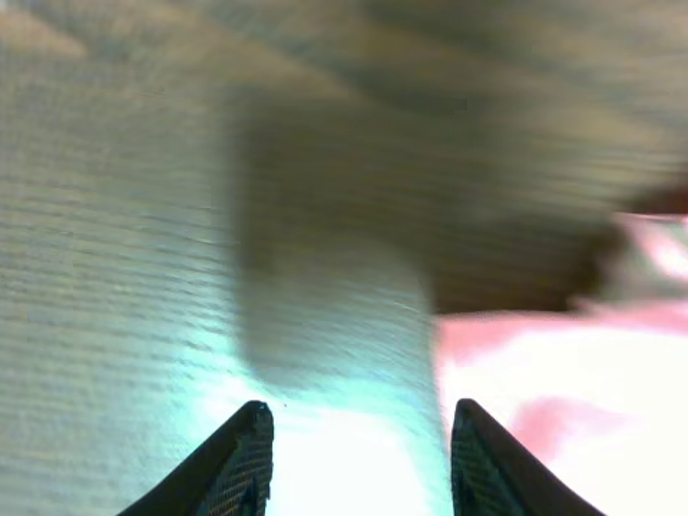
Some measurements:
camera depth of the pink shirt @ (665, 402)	0.139m
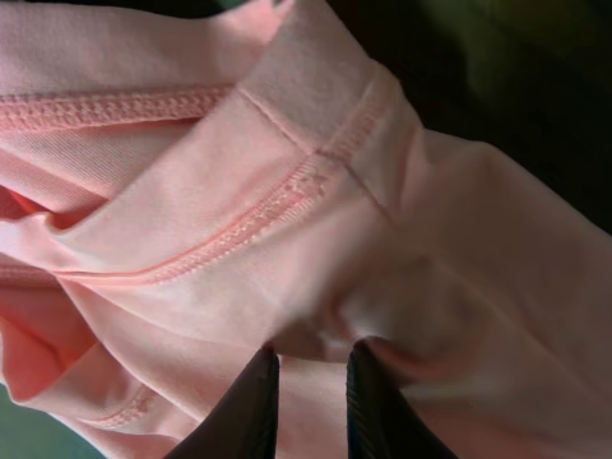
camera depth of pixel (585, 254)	0.079m
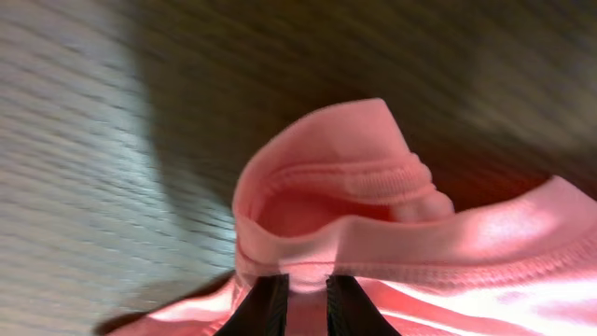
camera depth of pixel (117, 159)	0.072m
